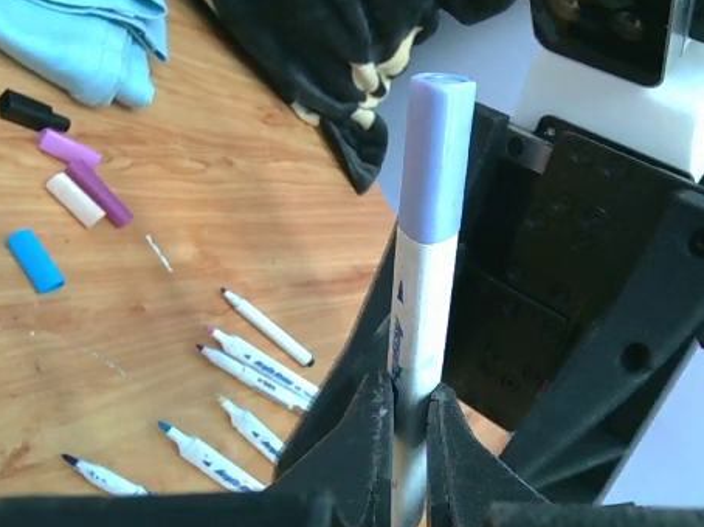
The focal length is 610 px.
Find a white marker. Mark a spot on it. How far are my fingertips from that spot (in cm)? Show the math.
Where the fingertips would meet: at (412, 398), depth ≈ 14.9 cm
White marker: at (442, 99), depth ≈ 10.4 cm
Ahead = object depth - fingertip depth = 10.4 - 14.9 = -4.5 cm
Right of the fingertips ≈ 0.5 cm
Down from the fingertips ≈ -5.7 cm
Total distance = √(ahead² + right² + down²) = √((-4.5)² + 0.5² + (-5.7)²) = 7.3 cm
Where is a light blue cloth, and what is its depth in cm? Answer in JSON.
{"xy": [76, 11], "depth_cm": 36.0}
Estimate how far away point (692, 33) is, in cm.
14.8
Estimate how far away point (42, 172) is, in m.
0.32
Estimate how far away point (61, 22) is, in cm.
34.9
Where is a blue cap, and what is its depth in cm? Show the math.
Location: (25, 247)
Opposite edges: (17, 232), (54, 290)
Apparent size = √((54 - 17)² + (290 - 232)²) = 69 px
Real size ≈ 3.2 cm
Distance from the camera = focal length × real size / apparent size = 610 × 3.2 / 69 = 28.3 cm
